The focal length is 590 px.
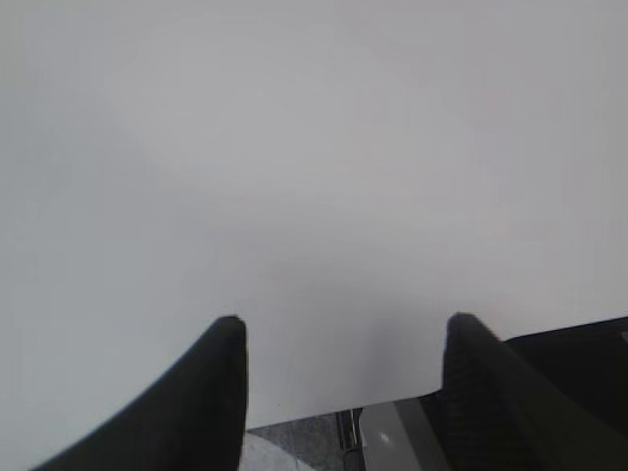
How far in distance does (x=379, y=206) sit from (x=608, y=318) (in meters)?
0.158

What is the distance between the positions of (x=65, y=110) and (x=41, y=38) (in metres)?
0.044

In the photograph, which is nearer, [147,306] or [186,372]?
[186,372]

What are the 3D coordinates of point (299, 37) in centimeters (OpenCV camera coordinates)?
(-0.9, -11.9, 35.0)

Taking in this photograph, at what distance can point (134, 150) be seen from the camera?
35.5 centimetres

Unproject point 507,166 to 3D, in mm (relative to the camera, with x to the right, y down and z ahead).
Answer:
(119, -42, 356)

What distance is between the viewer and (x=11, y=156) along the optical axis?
1.165 feet

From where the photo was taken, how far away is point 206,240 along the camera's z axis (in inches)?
14.16

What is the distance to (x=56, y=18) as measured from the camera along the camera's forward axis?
13.74 inches

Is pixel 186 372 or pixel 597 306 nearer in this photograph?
pixel 186 372

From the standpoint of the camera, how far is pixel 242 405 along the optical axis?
11.6cm

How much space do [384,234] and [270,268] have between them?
7.2 cm

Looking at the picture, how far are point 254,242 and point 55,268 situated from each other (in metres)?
0.118

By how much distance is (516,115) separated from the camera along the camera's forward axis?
0.354 metres

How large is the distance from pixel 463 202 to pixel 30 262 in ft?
0.860

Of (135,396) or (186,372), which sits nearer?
(186,372)

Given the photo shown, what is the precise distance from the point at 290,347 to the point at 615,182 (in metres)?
0.224

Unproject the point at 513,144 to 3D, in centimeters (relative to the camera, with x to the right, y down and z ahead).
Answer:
(12.2, -5.6, 35.5)

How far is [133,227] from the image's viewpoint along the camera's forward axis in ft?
1.177

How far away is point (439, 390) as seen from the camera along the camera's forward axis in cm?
37.1

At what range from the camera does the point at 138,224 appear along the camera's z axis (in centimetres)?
35.8
